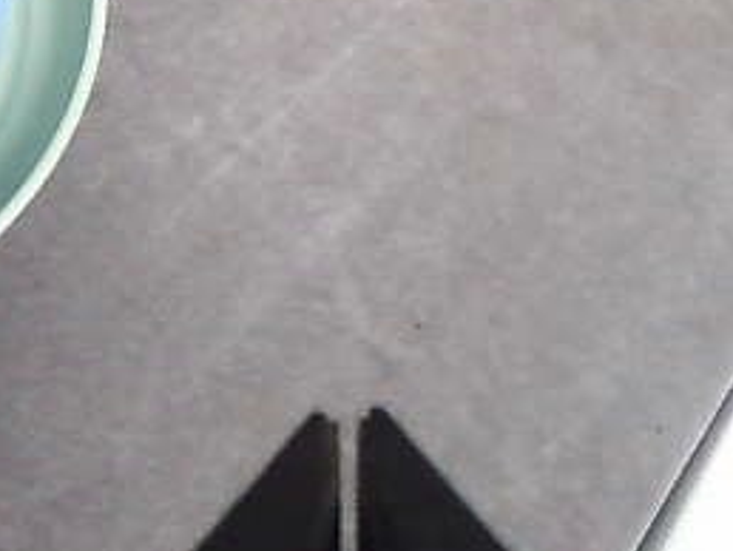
Operator: Is pixel (521, 421) more distant from the camera than 700 millimetres?
[a] Yes
[b] No
Robot: [b] No
Operator: Straight-line distance, pixel (188, 4) to pixel (365, 251)?
[a] 39 millimetres
[b] 81 millimetres
Robot: [b] 81 millimetres
Operator: Pixel (680, 214) and pixel (44, 384): distance?
[a] 112 millimetres
[b] 64 millimetres
[c] 198 millimetres
[d] 348 millimetres
Robot: [c] 198 millimetres
Operator: Tell me the distance from the viewpoint to pixel (680, 214).
[a] 822 millimetres
[b] 391 millimetres
[c] 186 millimetres
[d] 1730 millimetres
Robot: [b] 391 millimetres
Operator: Find the depth of pixel (183, 347).
[a] 310 millimetres
[b] 465 millimetres
Robot: [a] 310 millimetres
Operator: Does pixel (365, 251) lie beyond 500 millimetres of the camera?
[a] No
[b] Yes
Robot: [a] No
